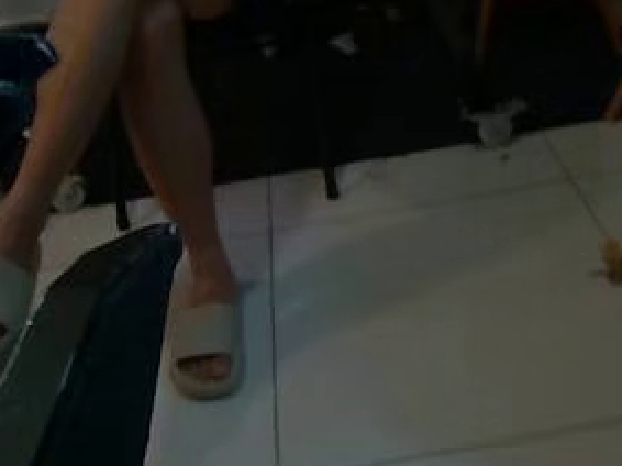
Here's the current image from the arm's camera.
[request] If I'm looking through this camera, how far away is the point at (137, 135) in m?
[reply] roughly 1.24 meters
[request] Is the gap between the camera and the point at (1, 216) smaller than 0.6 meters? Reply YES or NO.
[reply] NO
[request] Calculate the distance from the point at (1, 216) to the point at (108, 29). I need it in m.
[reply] roughly 0.27 meters
